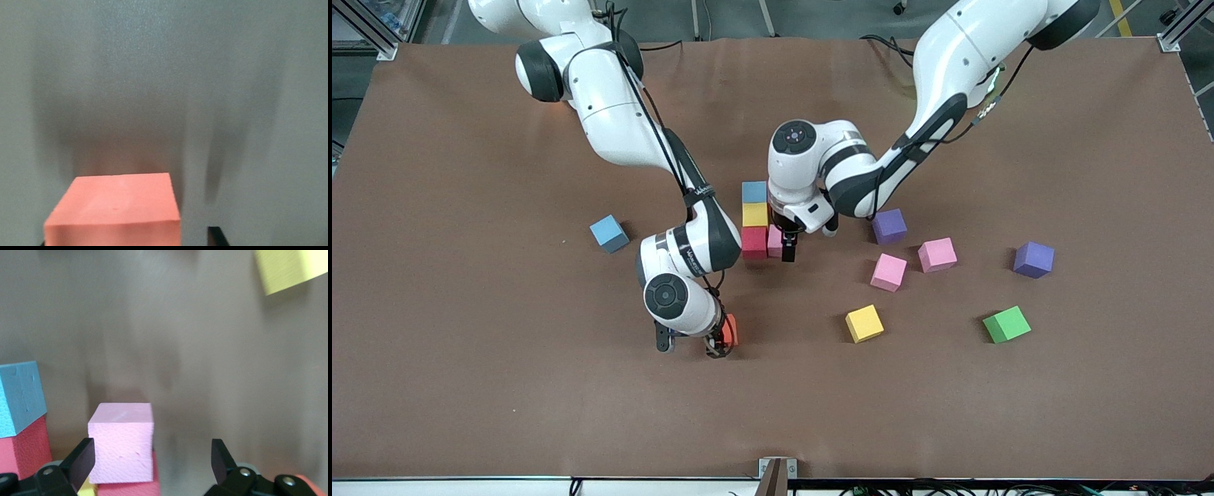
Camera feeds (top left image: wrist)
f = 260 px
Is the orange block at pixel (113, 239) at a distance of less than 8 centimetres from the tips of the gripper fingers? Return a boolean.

true

